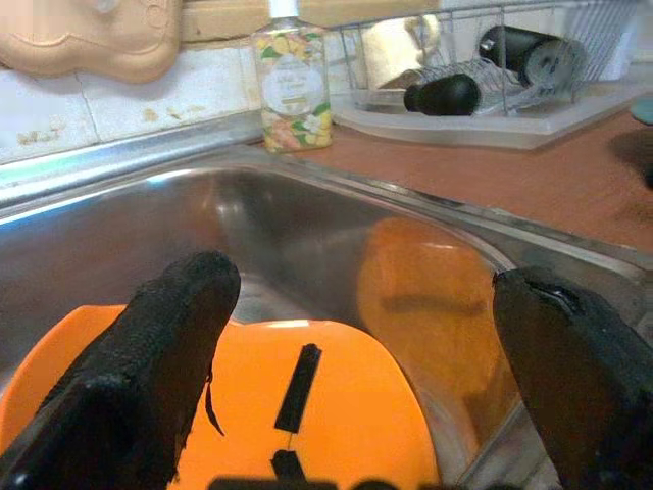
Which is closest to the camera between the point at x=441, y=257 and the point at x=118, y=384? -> point at x=118, y=384
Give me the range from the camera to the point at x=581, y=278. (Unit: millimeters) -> 192
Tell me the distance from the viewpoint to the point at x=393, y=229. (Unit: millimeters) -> 289
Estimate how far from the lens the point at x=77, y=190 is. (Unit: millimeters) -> 376
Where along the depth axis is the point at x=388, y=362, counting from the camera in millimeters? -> 333
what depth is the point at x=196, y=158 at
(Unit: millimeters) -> 428
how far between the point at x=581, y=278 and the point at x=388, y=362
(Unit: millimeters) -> 176
